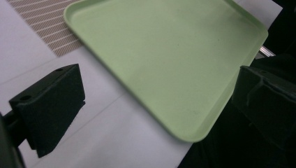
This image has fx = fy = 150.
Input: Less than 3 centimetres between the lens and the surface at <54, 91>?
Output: no
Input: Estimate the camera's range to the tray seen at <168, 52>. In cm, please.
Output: 25.0
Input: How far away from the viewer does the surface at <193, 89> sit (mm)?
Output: 230
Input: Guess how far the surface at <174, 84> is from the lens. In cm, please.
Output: 22.5
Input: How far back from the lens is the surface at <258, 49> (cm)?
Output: 31.3
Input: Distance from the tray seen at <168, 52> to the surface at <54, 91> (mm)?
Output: 207
